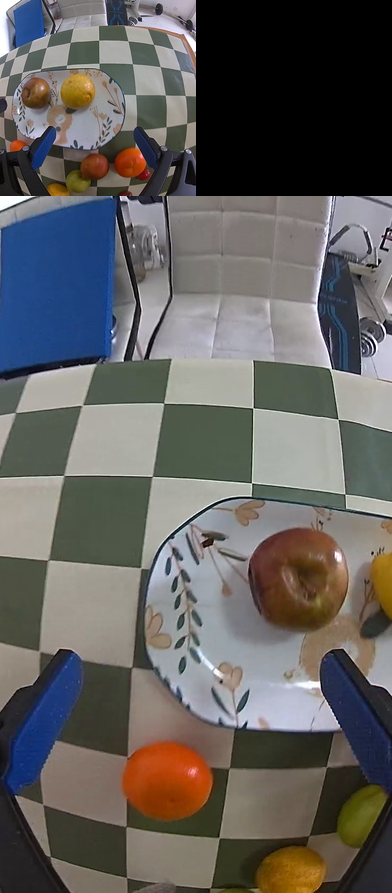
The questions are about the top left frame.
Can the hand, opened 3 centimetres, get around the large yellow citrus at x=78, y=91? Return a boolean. false
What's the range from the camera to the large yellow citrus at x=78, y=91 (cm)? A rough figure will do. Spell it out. fifteen centimetres
